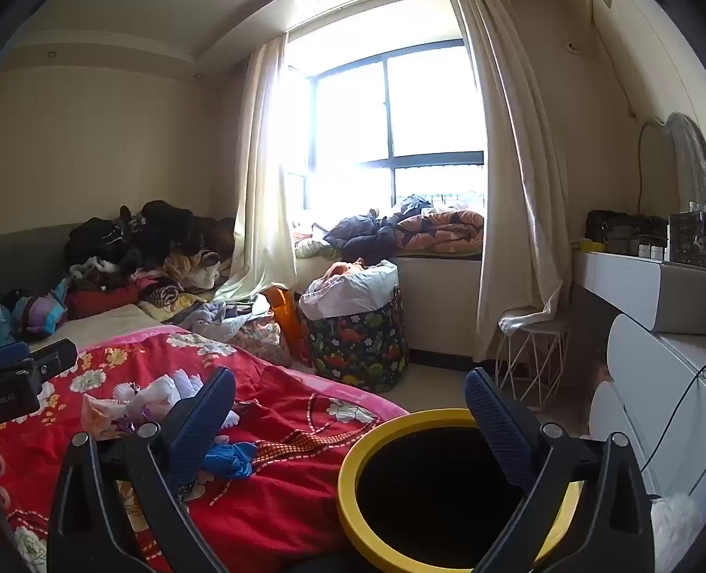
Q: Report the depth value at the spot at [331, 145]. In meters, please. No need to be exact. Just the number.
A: 2.57
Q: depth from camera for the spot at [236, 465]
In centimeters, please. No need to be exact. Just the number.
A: 24
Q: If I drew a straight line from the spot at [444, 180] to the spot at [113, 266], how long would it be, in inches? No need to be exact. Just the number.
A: 97
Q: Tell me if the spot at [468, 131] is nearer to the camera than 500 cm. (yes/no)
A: Yes.
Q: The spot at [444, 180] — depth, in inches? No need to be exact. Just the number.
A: 81
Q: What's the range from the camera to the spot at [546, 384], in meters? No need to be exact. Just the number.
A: 1.05
